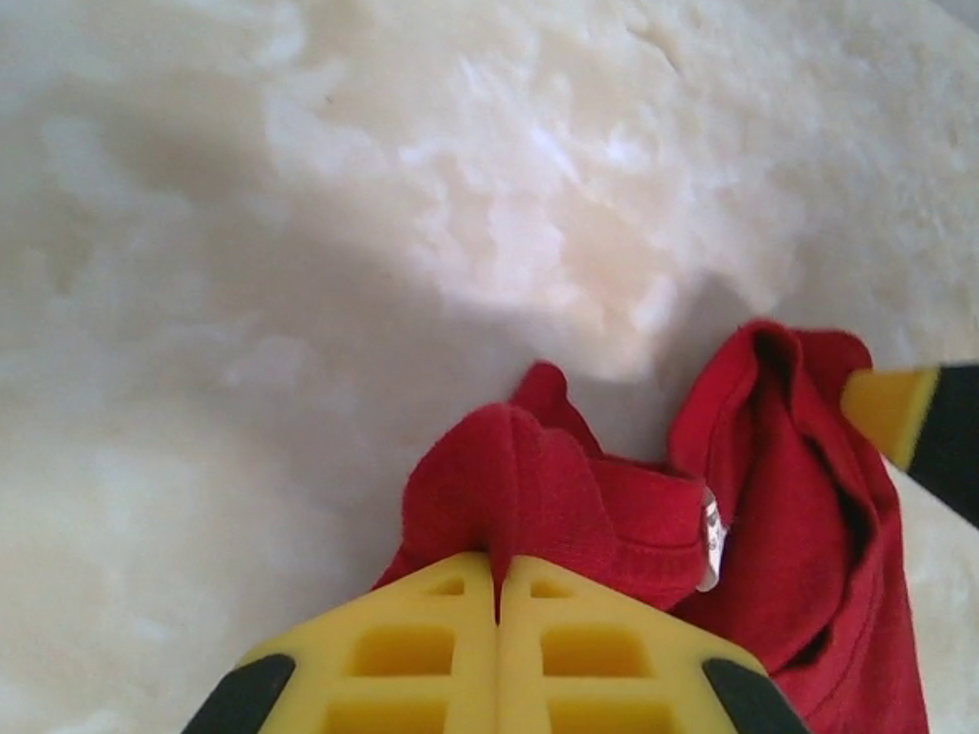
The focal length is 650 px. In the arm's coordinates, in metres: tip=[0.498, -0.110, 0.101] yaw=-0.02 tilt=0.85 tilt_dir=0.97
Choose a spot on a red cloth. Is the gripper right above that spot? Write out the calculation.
Red cloth: pixel (832, 661)
Spot straight below the gripper: (323, 550)
Gap right in the picture ≈ 0.147 m
Gap up in the picture ≈ -0.034 m
Picture right, in the arm's axes = (cos(yaw), sin(yaw)) = (cos(-0.02), sin(-0.02)) = (1.000, -0.020)
Picture up, in the arm's axes = (-sin(yaw), cos(yaw)) = (0.020, 1.000)
Move = gap right × picture right + gap up × picture up = 0.147 × (1.000, -0.020) + (-0.034) × (0.020, 1.000) = (0.146, -0.037) m
Target = tip + move = (0.498, -0.110) + (0.146, -0.037) = (0.644, -0.147) m
Length of the move = √(0.146² + (-0.037)²) = 0.151 m
Lined up (within 0.02 m)? 0.151 ≥ 0.02, so no
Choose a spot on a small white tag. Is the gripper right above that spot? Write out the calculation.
Small white tag: pixel (714, 527)
Spot straight below the gripper: (323, 550)
Gap right in the picture ≈ 0.099 m
Gap up in the picture ≈ 0.006 m
Picture right, in the arm's axes = (cos(yaw), sin(yaw)) = (cos(-0.02), sin(-0.02)) = (1.000, -0.020)
Picture up, in the arm's axes = (-sin(yaw), cos(yaw)) = (0.020, 1.000)
Move = gap right × picture right + gap up × picture up = 0.099 × (1.000, -0.020) + 0.006 × (0.020, 1.000) = (0.099, 0.004) m
Target = tip + move = (0.498, -0.110) + (0.099, 0.004) = (0.597, -0.106) m
Length of the move = √(0.099² + 0.004²) = 0.099 m
Lined up (within 0.02 m)? 0.099 ≥ 0.02, so no
